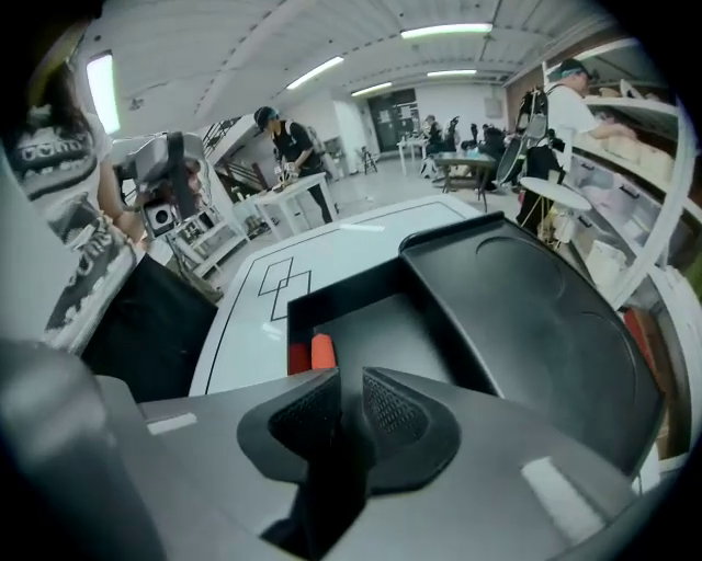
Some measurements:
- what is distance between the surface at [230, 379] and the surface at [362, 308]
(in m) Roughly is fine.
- About 0.2 meters
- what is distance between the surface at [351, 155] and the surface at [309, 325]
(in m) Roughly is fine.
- About 5.6 meters
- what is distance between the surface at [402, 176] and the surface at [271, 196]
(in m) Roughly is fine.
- About 3.0 meters
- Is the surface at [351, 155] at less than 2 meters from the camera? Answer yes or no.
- No
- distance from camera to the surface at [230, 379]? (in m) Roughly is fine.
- About 0.2 meters
